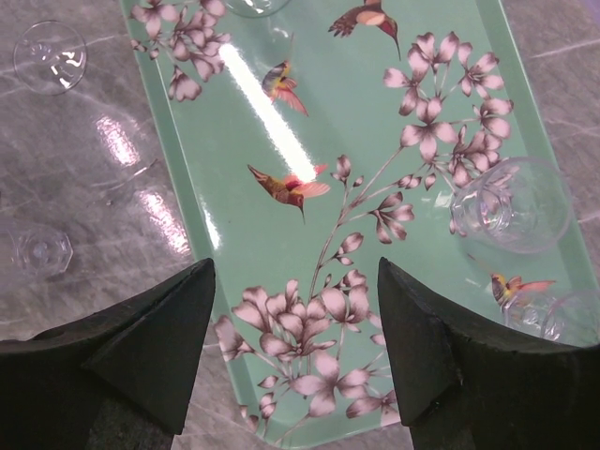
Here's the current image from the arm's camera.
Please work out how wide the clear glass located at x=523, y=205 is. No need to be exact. 3 inches
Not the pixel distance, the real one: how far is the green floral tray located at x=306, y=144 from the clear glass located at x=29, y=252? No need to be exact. 11 inches
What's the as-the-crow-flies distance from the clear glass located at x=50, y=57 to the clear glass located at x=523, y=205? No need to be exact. 17 inches
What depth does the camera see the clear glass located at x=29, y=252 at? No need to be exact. 13 inches
